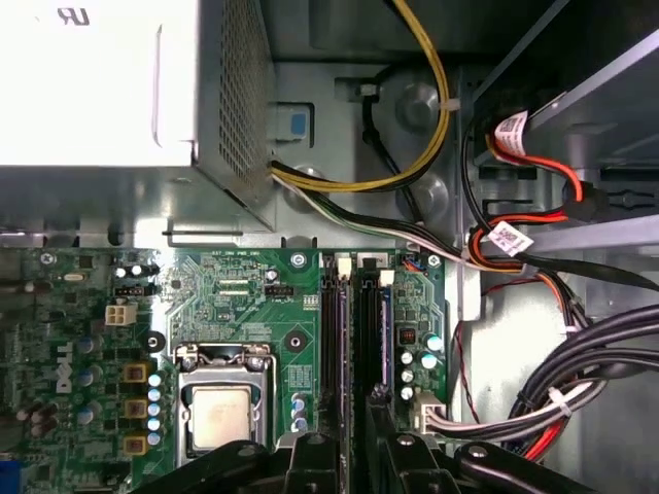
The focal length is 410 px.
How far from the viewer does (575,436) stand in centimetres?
23.9

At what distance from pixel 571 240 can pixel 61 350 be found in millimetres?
241

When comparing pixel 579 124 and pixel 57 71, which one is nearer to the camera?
pixel 57 71

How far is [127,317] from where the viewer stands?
205 millimetres

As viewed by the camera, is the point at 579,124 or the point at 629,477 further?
the point at 629,477

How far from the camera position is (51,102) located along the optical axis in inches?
3.03

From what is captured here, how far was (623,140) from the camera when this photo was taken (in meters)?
0.182

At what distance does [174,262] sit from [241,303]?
0.042 meters

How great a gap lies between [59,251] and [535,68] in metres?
0.245

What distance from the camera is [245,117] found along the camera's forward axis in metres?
0.135

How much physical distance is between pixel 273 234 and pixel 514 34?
158mm

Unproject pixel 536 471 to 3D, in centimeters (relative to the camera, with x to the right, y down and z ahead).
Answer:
(4.7, 4.9, 9.0)

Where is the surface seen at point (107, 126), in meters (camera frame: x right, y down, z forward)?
(-0.042, -0.024, 0.077)

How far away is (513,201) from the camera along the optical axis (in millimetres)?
228

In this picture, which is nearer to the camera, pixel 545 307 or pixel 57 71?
pixel 57 71

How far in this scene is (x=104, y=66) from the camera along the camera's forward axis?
7.7 cm

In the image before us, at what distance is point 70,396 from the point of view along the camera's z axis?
0.696ft
